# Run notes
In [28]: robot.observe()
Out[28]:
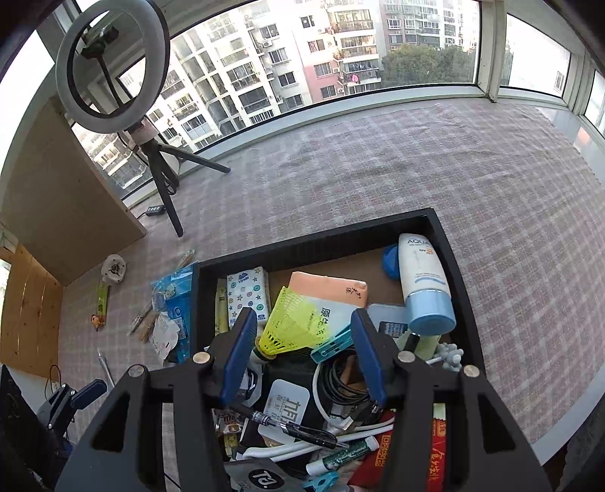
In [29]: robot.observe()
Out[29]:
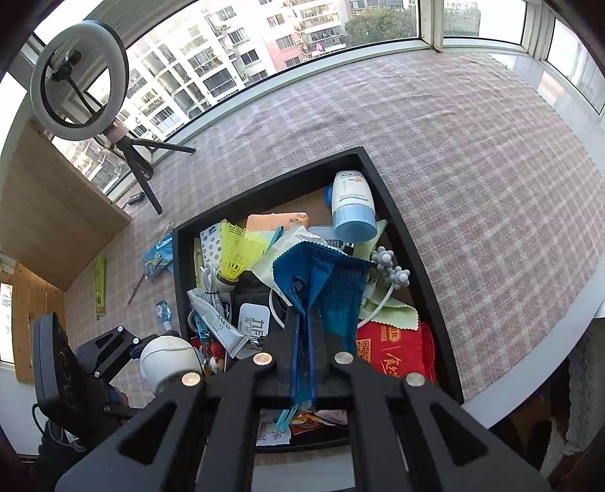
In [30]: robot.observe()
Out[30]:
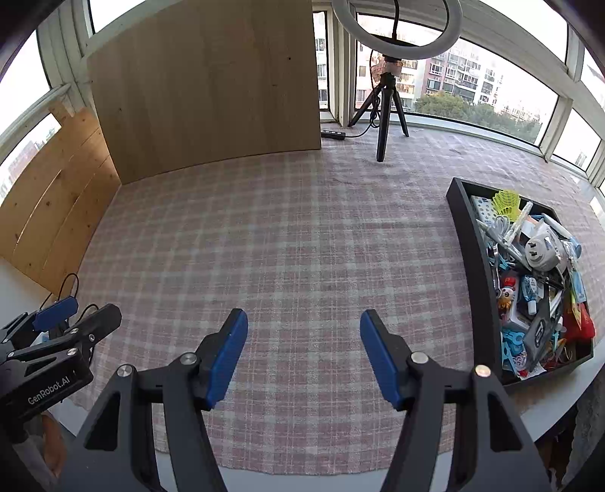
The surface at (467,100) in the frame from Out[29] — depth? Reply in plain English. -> Roughly 32.2 cm from the viewpoint.
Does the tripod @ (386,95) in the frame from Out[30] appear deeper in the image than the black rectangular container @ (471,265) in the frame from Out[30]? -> yes
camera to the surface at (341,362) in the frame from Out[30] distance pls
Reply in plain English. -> It's about 24.4 cm away.
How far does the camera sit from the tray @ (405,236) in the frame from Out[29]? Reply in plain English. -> 24.1 cm.
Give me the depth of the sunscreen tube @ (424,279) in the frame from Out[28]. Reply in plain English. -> Its depth is about 18.2 cm.
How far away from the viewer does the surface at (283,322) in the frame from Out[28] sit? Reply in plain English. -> About 20.4 cm from the camera.
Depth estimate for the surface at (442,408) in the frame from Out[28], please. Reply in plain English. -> Maybe 15.2 cm.
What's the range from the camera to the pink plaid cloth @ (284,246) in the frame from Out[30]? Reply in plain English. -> Maybe 33.6 cm.
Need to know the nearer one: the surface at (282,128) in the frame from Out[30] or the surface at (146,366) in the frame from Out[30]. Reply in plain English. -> That's the surface at (146,366) in the frame from Out[30].
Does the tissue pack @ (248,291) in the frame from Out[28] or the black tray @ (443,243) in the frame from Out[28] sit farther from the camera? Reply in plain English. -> The farther one is the tissue pack.
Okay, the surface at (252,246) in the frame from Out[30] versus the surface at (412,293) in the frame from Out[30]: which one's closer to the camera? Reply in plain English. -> The surface at (412,293) in the frame from Out[30] is in front.
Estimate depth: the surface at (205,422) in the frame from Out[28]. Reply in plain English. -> 4.8 cm from the camera.
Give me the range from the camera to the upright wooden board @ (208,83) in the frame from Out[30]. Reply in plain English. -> That's 34.8 cm.
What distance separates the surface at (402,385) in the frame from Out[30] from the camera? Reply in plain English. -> 6.4 cm or so.
